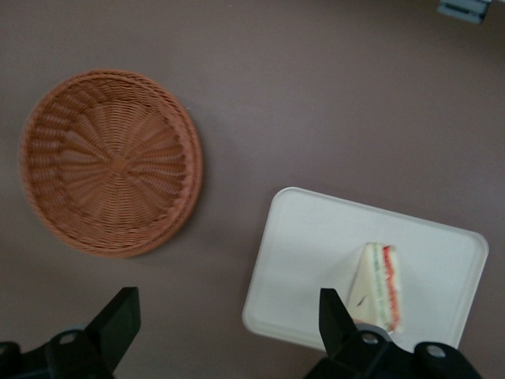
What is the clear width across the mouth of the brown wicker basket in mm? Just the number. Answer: 273
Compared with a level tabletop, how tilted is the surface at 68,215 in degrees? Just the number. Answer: 54
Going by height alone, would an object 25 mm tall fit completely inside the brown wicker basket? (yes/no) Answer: yes
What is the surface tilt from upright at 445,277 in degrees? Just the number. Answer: 90
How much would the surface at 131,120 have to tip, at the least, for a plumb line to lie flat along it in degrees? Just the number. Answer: 89
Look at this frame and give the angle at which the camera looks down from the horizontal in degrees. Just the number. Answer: 86
